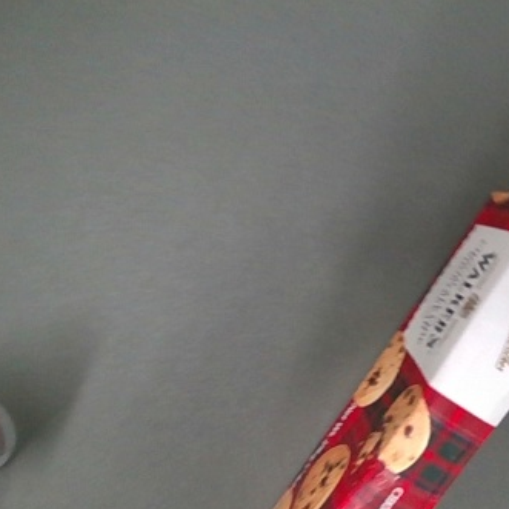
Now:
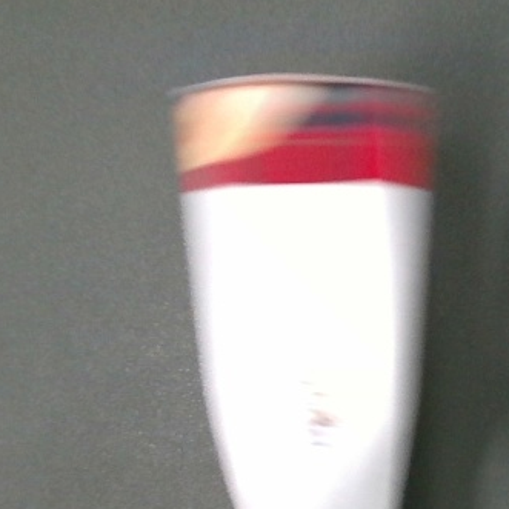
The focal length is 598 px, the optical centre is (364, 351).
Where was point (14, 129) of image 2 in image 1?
[272, 115]
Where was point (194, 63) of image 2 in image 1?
[400, 110]
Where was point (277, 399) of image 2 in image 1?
[466, 330]
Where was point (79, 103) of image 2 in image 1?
[320, 111]
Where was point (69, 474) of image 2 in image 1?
[240, 344]
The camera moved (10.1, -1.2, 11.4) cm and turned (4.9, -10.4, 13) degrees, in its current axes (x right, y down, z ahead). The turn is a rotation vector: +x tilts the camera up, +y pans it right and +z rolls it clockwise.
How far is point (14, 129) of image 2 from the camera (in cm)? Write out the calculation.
In image 1: (272, 115)
Lens distortion: small
Without the rotation = (272, 115) rotated by (-4.9, 10.4, -13) degrees = (339, 189)
Disparity in x = 339 - 14 = 325 px
Pixels from centre = 339 - 364 = -25 px
Depth = (focal length × move right - pixels from centre × move ahead) / disparity = (598 × 10.1 - (-25) × 11.4) / 325 = (6039.8 - (-285)) / 325 = 6324.8 / 325 = 19.5 cm
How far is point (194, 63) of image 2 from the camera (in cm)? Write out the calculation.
In image 1: (400, 110)
Lens distortion: small
Without the rotation = (400, 110) rotated by (-4.9, 10.4, -13) degrees = (458, 149)
Disparity in x = 458 - 194 = 264 px
Pixels from centre = 458 - 364 = 94 px
Depth = (focal length × move right - pixels from centre × move ahead) / disparity = (598 × 10.1 - 94 × 11.4) / 264 = (6039.8 - 1071.6) / 264 = 4968.2 / 264 = 18.8 cm
